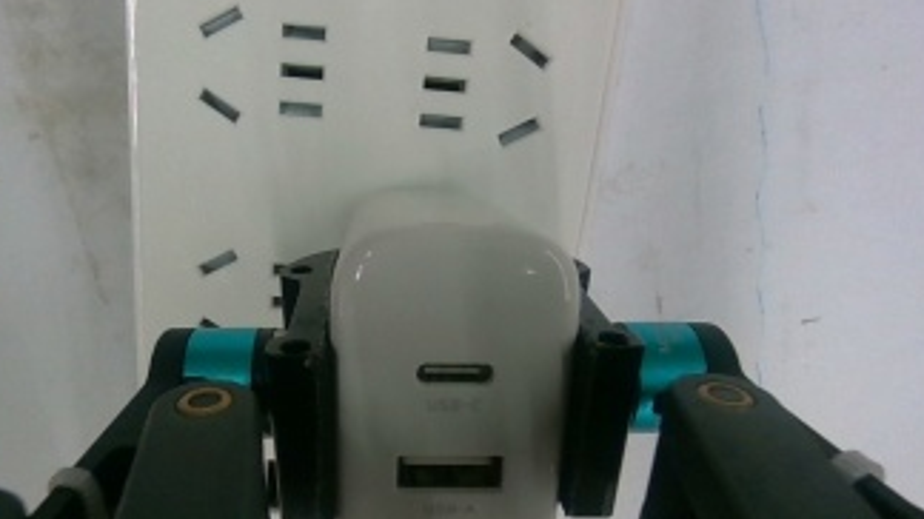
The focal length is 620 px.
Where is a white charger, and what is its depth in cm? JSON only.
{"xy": [457, 286], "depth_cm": 8.3}
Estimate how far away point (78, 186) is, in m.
0.14
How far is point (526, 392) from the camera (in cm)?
8.7
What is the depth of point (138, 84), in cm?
10.8
